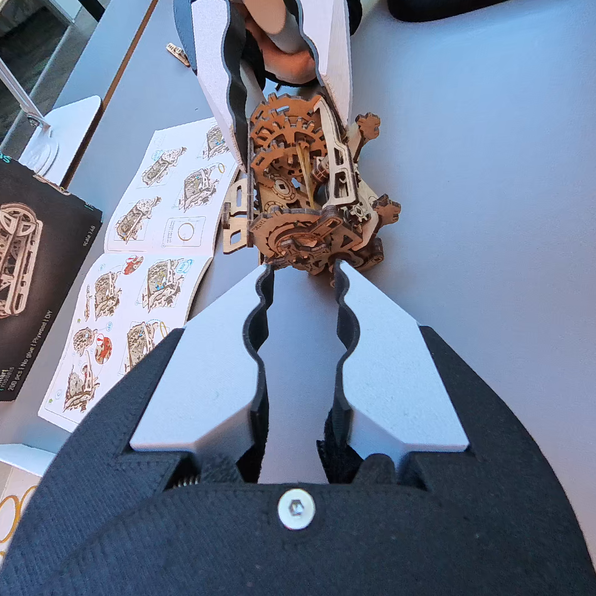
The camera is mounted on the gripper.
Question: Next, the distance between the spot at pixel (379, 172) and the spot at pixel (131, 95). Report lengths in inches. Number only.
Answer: 15.2

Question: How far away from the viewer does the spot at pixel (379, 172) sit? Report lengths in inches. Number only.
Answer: 8.1

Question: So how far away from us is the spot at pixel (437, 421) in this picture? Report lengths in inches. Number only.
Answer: 2.6

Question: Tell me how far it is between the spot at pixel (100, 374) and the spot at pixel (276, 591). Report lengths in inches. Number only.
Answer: 10.5

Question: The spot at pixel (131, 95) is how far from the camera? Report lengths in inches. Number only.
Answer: 16.1

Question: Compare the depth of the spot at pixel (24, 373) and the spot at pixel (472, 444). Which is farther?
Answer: spot at pixel (24, 373)

